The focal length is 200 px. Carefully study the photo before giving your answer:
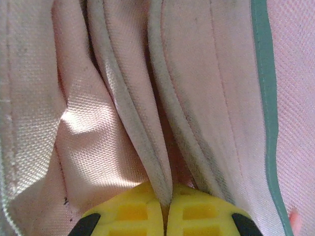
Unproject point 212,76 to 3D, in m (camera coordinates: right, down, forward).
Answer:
(0.027, -0.021, 0.098)

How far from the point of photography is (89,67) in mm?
82

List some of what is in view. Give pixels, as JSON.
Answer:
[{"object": "grey-green strip", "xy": [262, 72]}]

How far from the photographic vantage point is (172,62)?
0.088 metres

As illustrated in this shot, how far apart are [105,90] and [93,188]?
0.172 feet

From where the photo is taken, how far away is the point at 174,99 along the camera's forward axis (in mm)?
90

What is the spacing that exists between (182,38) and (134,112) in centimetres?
4.0

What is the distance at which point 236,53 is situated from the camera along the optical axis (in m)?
0.101

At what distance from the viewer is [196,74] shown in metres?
0.094

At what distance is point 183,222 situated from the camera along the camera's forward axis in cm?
6.8

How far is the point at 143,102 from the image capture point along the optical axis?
0.083 metres

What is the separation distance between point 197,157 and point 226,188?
0.023 metres

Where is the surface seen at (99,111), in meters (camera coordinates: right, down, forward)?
(-0.025, -0.003, 0.087)

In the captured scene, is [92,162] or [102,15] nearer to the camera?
[102,15]

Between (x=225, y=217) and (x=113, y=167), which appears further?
(x=113, y=167)

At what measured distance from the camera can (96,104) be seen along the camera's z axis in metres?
0.085

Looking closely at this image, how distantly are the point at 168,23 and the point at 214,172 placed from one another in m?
0.070
